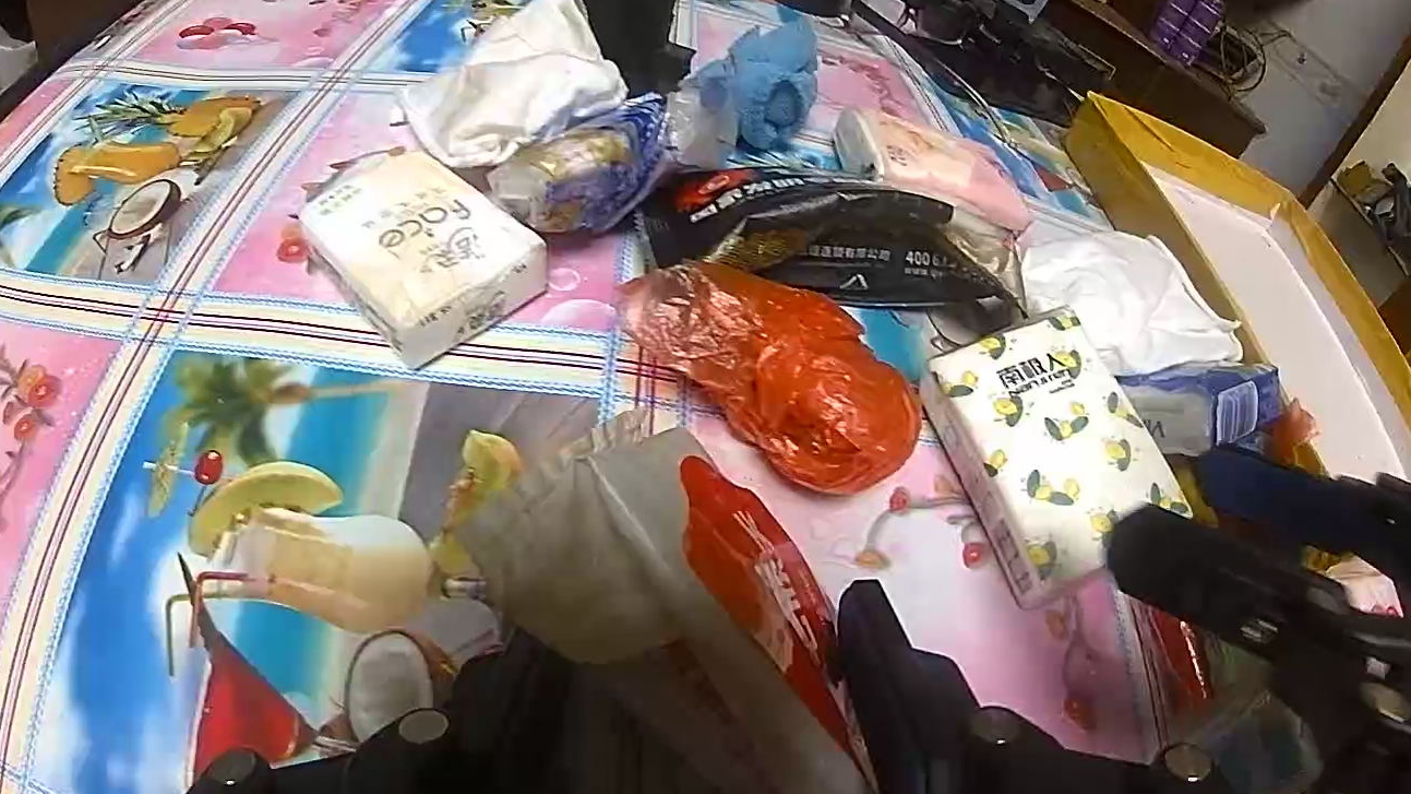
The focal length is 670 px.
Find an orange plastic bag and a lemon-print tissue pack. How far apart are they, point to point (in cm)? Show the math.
Orange plastic bag: at (788, 368), depth ≈ 15.8 cm
Lemon-print tissue pack: at (1042, 437), depth ≈ 16.1 cm
Difference in the image plane ≈ 7.1 cm
Depth difference = 16.1 − 15.8 = 0.3 cm
Straight-line distance = √(difference in the image plane² + depth difference²) = √(7.1² + 0.3²) = 7.1 cm
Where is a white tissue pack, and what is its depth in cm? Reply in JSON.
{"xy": [413, 245], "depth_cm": 16.2}
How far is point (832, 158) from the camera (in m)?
0.274
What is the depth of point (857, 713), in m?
0.095
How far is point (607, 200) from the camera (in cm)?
18.3
